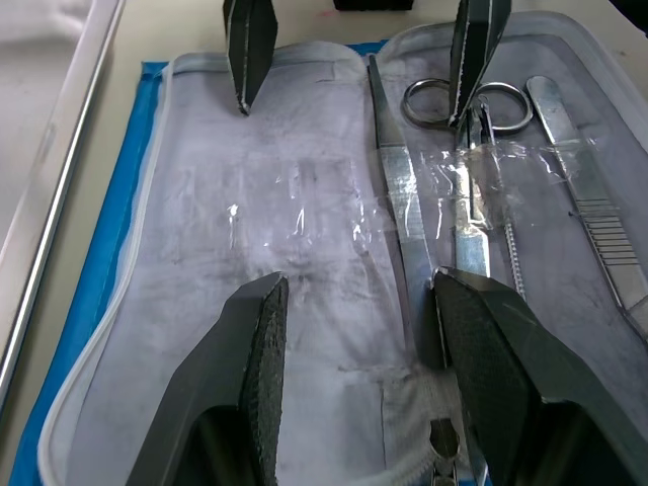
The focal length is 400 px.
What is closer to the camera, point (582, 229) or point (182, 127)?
point (582, 229)

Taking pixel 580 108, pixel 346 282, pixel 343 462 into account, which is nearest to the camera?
pixel 343 462

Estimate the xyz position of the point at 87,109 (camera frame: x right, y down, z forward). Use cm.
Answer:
(-9.1, -5.0, 15.1)

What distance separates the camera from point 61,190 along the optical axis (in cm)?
13.0

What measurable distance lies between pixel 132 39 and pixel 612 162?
195 millimetres

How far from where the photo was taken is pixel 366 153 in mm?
128

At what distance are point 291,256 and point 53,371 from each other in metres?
0.067

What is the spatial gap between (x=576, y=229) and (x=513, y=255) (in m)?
0.020

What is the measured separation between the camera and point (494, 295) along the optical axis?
0.249 feet

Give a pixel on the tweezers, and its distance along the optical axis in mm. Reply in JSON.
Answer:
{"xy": [399, 193], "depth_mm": 119}

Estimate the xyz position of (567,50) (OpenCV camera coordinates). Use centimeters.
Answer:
(8.9, -7.0, 14.5)

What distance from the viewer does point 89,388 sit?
9.3cm

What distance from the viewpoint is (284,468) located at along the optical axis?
84 millimetres

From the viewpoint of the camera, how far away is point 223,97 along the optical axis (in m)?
0.144

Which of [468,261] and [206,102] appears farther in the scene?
[206,102]

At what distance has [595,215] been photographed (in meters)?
0.109

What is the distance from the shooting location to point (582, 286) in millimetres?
102

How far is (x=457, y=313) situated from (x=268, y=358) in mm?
40
